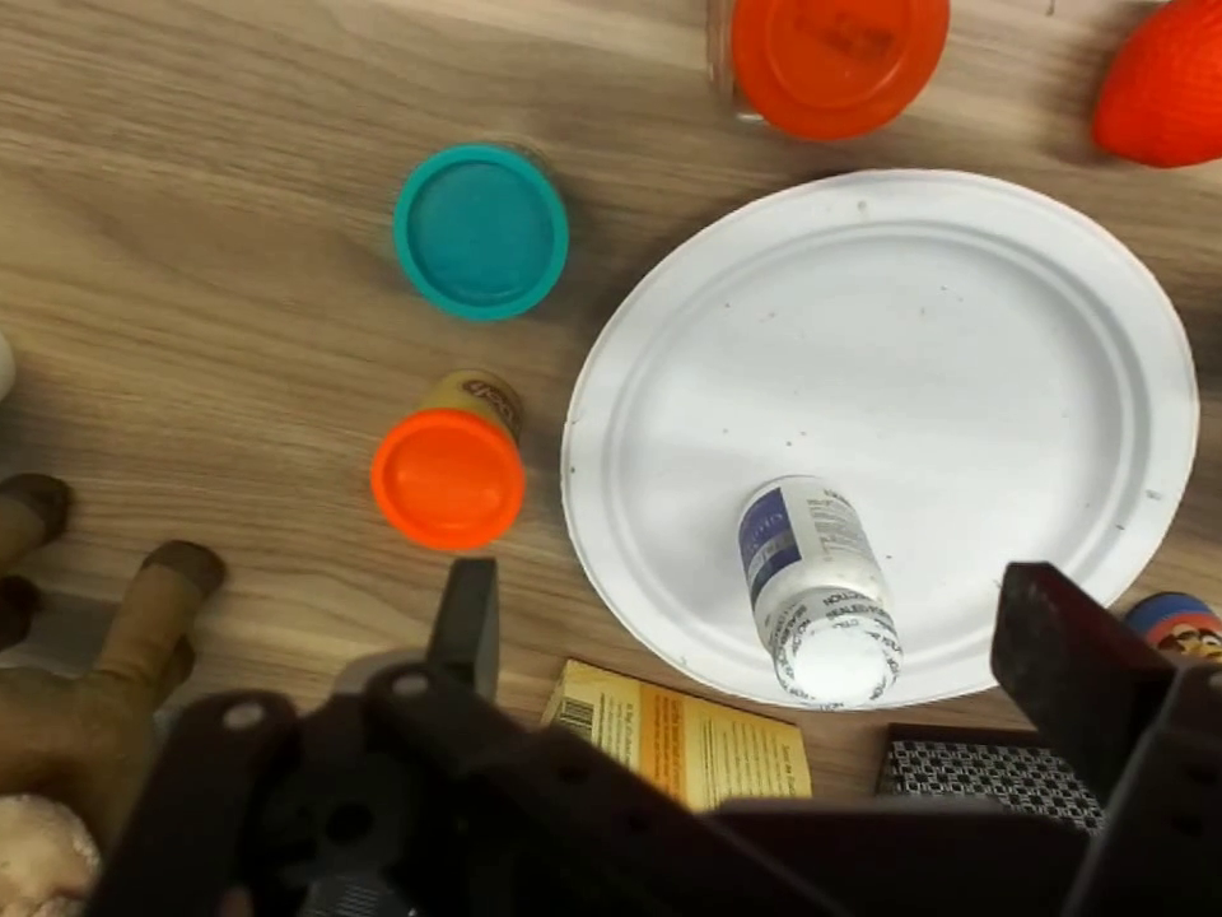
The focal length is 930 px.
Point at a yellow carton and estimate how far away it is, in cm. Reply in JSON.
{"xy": [666, 739], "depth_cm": 38.5}
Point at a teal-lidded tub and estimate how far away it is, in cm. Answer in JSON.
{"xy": [481, 231], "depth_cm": 27.3}
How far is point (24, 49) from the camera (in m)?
0.306
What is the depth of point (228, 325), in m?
0.348
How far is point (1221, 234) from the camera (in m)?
0.306
